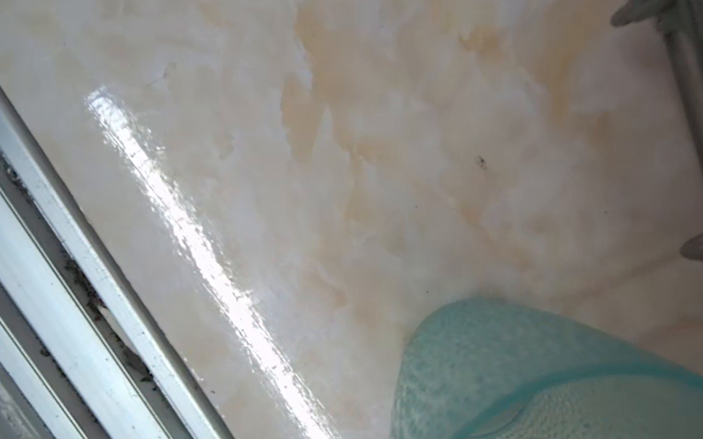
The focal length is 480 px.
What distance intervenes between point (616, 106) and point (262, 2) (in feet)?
0.448

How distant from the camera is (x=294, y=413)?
0.637 ft

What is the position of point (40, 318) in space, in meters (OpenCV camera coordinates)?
(-0.124, 0.038, 0.196)

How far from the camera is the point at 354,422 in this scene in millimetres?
193

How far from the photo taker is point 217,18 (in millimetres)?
191

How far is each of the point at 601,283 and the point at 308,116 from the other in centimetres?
13.1

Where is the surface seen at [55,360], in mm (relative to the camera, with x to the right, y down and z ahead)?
(-125, 57, 205)

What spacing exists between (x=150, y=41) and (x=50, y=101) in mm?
43

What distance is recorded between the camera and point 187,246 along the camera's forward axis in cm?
19.3

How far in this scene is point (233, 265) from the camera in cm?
19.3

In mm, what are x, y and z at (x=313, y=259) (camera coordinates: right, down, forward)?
(-14, 16, 192)

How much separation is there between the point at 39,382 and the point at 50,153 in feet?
0.284

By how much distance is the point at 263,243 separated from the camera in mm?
192

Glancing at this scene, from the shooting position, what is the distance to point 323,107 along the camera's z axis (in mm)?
190

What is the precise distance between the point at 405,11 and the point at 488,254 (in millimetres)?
90

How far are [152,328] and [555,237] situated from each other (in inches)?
6.51

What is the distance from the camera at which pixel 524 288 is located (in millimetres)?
189

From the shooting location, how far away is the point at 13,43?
0.193 meters
